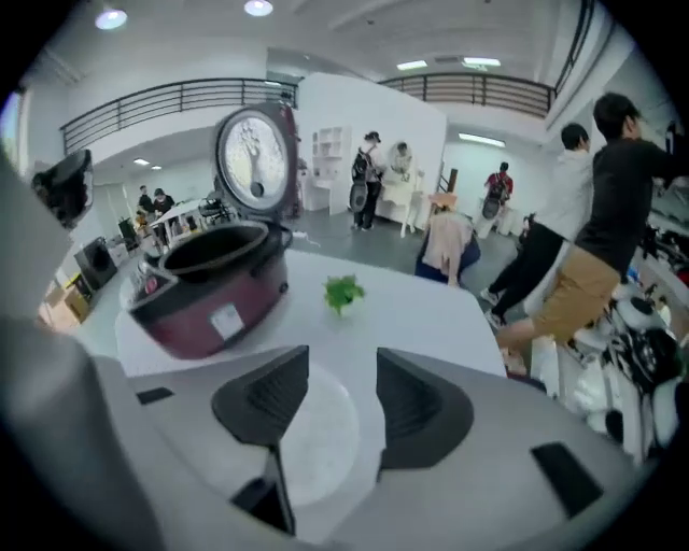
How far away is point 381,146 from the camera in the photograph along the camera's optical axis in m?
2.541

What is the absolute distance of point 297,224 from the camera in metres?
3.045

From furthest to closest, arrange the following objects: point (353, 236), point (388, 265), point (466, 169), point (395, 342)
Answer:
point (466, 169) → point (353, 236) → point (388, 265) → point (395, 342)

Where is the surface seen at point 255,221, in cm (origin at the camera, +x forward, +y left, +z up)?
(39.2, 23.2, 13.2)

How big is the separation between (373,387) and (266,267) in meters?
0.291

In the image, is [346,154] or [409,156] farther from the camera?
[346,154]

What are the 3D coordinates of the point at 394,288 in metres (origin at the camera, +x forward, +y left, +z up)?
(0.468, -0.154, -0.054)

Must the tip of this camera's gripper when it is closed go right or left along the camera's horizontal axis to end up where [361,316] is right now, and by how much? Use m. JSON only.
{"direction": "right", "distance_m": 0.051}

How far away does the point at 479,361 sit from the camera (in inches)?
10.43

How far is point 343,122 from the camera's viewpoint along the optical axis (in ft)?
8.956

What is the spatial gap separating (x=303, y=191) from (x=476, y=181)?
4.664 meters

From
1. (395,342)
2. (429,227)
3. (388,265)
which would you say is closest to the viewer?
(395,342)

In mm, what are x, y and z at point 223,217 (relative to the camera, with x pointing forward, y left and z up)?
(3262, 2844, 1260)

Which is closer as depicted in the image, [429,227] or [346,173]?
[429,227]

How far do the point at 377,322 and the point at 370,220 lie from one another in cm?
263.8

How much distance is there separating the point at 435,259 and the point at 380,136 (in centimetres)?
287.7

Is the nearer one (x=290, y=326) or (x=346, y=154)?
(x=290, y=326)

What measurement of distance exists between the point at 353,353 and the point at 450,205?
253.6cm

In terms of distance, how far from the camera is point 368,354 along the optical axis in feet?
0.981

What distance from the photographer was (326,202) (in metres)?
4.046

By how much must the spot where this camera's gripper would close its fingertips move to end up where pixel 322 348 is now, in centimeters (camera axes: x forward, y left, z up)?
(20.4, 3.4, -10.5)

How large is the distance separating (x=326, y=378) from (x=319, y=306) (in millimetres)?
183

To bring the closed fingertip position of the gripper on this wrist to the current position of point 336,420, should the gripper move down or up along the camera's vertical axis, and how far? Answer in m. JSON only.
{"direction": "down", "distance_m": 0.178}

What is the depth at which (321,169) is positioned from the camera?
3626mm

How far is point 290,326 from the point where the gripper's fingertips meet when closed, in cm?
28.0

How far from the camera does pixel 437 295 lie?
44.6 centimetres

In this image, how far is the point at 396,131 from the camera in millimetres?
2226
